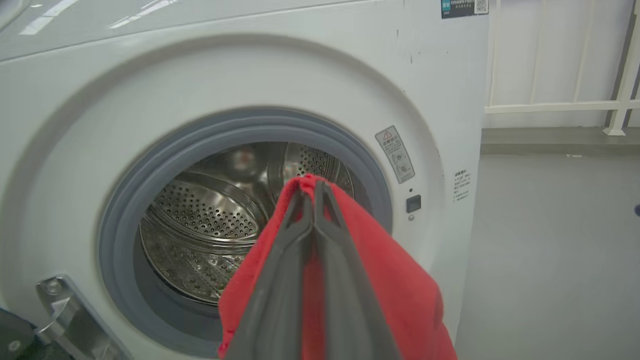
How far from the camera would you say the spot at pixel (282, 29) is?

20.4 cm

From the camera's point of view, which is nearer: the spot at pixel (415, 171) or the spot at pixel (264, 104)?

The spot at pixel (264, 104)

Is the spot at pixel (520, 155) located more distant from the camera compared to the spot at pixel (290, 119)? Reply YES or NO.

YES

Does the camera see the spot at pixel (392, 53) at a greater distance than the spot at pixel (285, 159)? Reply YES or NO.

NO

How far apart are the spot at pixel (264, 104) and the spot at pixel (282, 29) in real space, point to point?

6.6 cm

